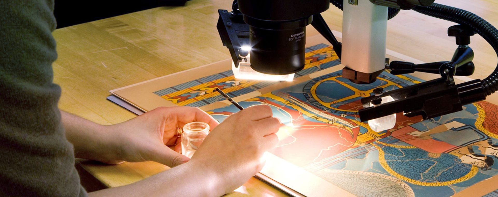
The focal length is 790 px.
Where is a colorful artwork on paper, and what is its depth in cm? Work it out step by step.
Pixel: (240, 87)
Edge pixels: (154, 93), (337, 57)
Apparent size = √((337 - 154)² + (93 - 57)²) = 187 px
Actual size ≈ 29.7 cm
Distance from the camera = focal length · actual size / apparent size = 790 · 29.7 / 187 = 125.5 cm
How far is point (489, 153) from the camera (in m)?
1.014
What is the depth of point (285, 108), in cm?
116.5
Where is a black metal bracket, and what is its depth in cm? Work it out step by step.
Pixel: (424, 100)
Edge pixels: (358, 112), (483, 90)
Apparent size = √((483 - 358)² + (112 - 90)²) = 127 px
Actual size ≈ 16.3 cm
Distance from the camera = focal length · actual size / apparent size = 790 · 16.3 / 127 = 101.4 cm
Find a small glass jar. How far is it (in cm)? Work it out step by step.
Pixel: (193, 137)
Edge pixels: (184, 154), (201, 122)
Apparent size = √((201 - 184)² + (154 - 122)²) = 36 px
Actual size ≈ 4.9 cm
Distance from the camera = focal length · actual size / apparent size = 790 · 4.9 / 36 = 107.5 cm
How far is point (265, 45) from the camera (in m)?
0.984
